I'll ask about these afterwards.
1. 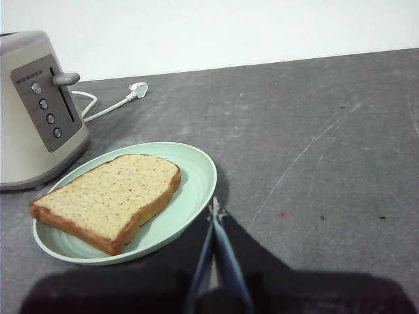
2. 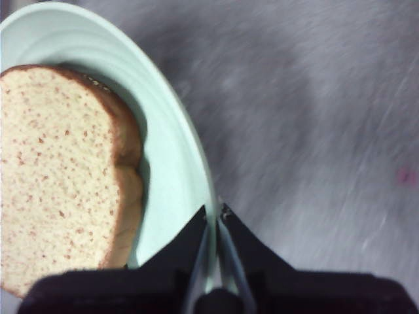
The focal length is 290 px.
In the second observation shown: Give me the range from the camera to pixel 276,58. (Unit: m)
0.209 m
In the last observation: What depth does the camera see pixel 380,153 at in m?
0.178 m
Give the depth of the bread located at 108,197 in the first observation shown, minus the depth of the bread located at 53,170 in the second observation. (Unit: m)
0.144 m
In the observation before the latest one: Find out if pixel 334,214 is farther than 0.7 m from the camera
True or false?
false
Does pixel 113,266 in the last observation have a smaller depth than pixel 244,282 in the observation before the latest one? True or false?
false
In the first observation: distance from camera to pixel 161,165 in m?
0.367 m
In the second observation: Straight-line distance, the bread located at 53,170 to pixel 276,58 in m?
0.161 m
